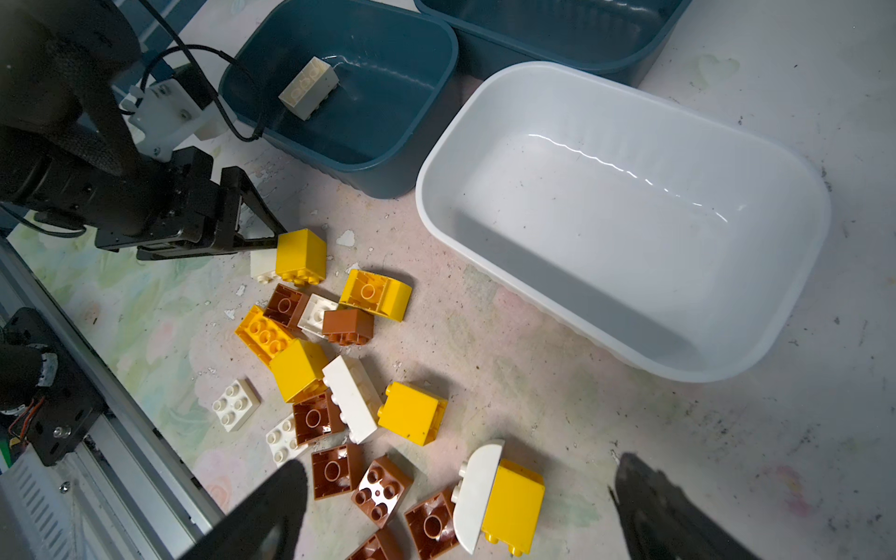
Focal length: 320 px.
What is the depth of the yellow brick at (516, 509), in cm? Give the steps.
Real size ~ 3.2 cm
Edges: (488, 502), (538, 515)
Size in pixels = sqrt((538 - 488)**2 + (515 - 502)**2) = 52 px
Distance from the camera = focal length * real size / size in pixels = 320 * 3.2 / 52 = 19.7 cm
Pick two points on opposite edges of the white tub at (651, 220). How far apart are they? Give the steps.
Real size ~ 16.8 cm
Edges: (565, 323), (672, 104)
Size in pixels = sqrt((672 - 565)**2 + (323 - 104)**2) = 244 px
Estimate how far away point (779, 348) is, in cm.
22.3
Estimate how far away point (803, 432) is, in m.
0.208
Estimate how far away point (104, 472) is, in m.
0.308
